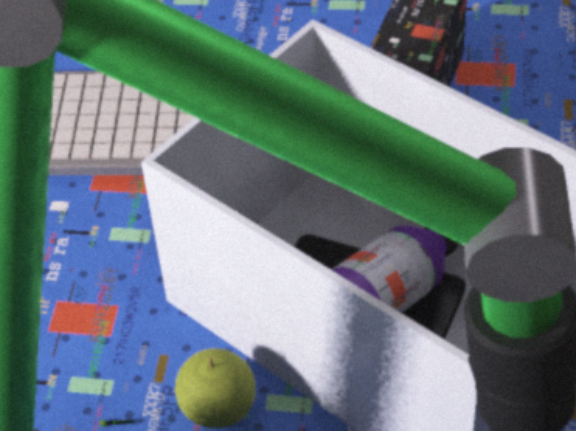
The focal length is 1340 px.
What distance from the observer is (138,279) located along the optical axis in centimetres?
114.2

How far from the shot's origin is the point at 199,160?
105.0 centimetres

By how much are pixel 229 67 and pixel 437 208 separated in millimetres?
122

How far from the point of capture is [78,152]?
4.012ft

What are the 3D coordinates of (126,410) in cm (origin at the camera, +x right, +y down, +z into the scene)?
(-12.7, 15.4, 105.6)

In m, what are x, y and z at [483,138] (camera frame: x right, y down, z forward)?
(0.148, -0.058, 1.036)

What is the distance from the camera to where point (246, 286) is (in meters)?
1.010

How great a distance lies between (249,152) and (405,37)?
7.46 inches

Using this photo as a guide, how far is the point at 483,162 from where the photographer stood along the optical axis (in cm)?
65.8

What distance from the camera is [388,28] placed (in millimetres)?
1198

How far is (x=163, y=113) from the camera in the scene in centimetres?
125.5

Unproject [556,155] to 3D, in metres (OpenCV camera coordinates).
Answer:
(0.193, -0.043, 0.993)

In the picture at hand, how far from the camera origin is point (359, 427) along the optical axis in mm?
1028

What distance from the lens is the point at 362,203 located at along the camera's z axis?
3.885 ft

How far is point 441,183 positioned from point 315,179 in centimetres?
57.4
